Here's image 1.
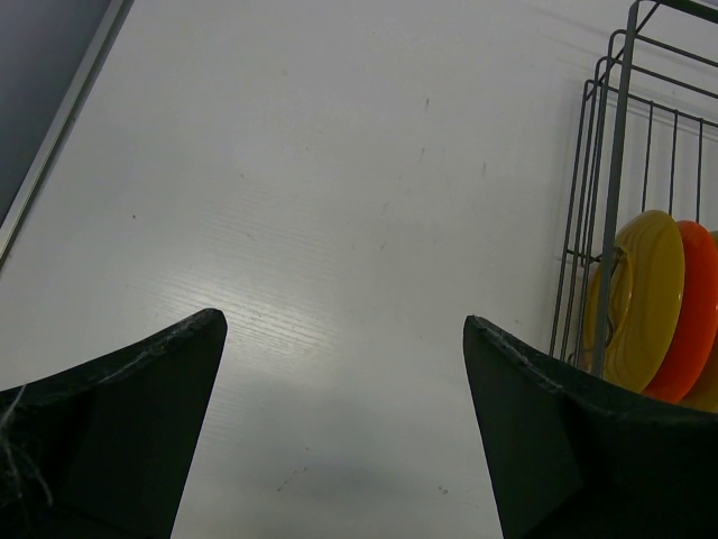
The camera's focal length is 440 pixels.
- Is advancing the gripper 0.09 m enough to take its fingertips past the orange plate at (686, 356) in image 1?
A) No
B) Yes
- B
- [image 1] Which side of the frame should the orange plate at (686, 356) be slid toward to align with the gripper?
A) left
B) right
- A
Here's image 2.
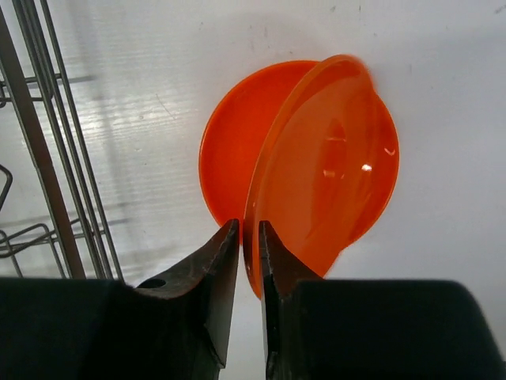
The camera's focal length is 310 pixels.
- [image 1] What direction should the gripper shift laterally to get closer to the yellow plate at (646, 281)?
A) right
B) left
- A
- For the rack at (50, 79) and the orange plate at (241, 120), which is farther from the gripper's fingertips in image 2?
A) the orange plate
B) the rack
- B
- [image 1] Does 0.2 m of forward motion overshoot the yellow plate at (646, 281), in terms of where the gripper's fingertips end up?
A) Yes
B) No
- A
